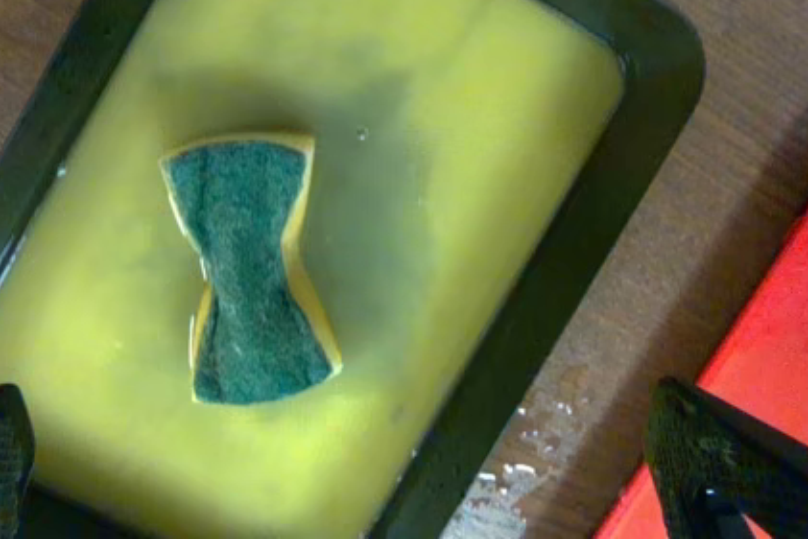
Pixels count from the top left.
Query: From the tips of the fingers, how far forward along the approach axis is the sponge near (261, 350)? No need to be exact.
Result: 10 cm ahead.
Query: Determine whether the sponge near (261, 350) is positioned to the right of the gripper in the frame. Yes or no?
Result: no
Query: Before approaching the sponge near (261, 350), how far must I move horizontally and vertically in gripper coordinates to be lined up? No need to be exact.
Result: Shift 3 cm to the left and 7 cm down.
